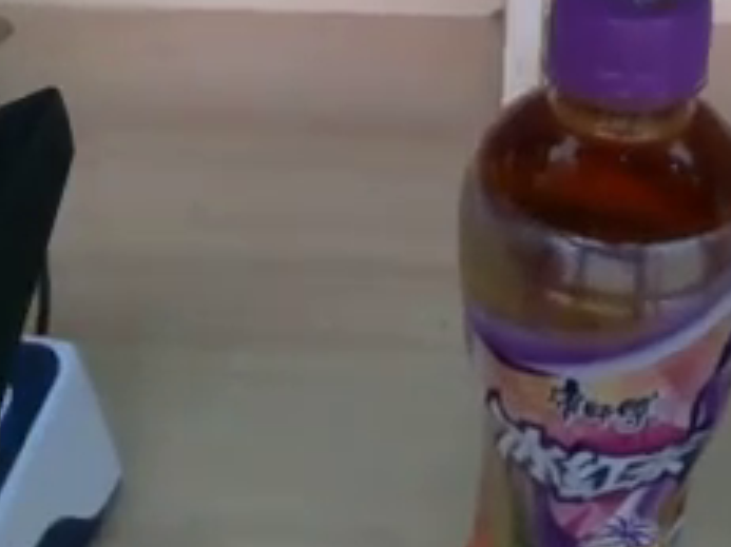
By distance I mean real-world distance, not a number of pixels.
point (640, 121) → point (719, 232) length = 3.2 centimeters.
point (558, 545) → point (150, 358) length = 22.9 centimeters.
point (587, 482) → point (207, 109) length = 39.0 centimeters.
point (640, 121) observed depth = 16.8 centimeters.
point (207, 109) z-depth = 57.0 centimeters.
deeper object, point (558, 545) vs point (150, 358) = Point (150, 358).
